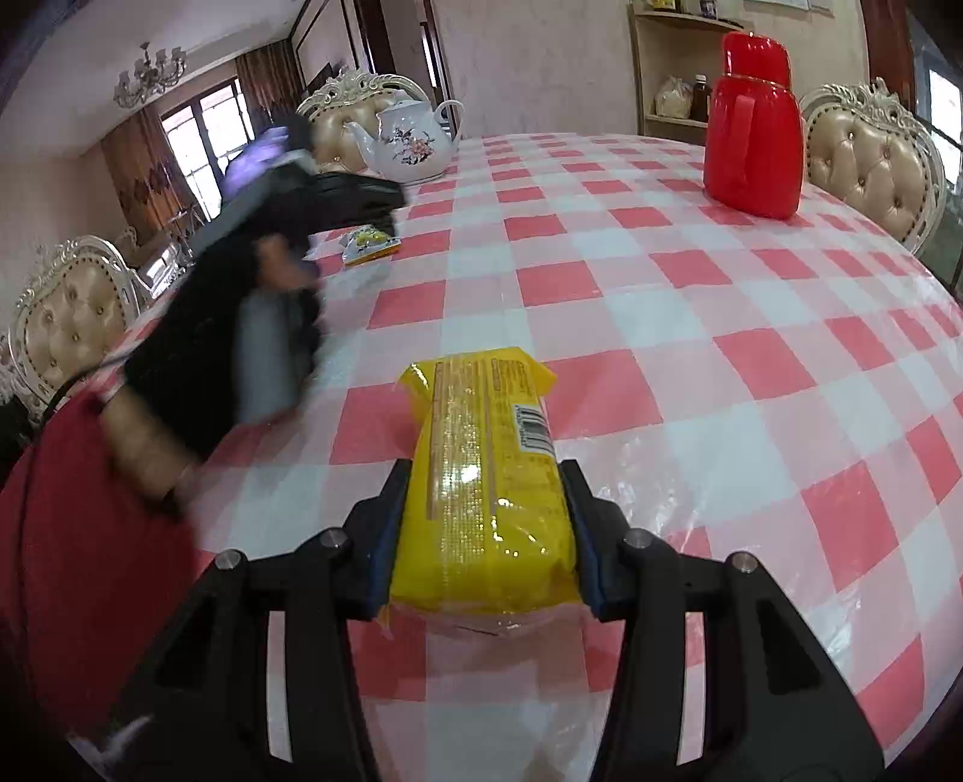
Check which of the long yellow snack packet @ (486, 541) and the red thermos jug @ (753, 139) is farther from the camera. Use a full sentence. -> Checking the long yellow snack packet @ (486, 541) against the red thermos jug @ (753, 139), the farther from the camera turns out to be the red thermos jug.
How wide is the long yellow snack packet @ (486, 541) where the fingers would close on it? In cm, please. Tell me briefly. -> The long yellow snack packet @ (486, 541) measures 4.3 centimetres across.
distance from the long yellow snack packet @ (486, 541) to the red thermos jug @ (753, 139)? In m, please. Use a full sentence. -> From the long yellow snack packet @ (486, 541) to the red thermos jug @ (753, 139) it is 0.427 metres.
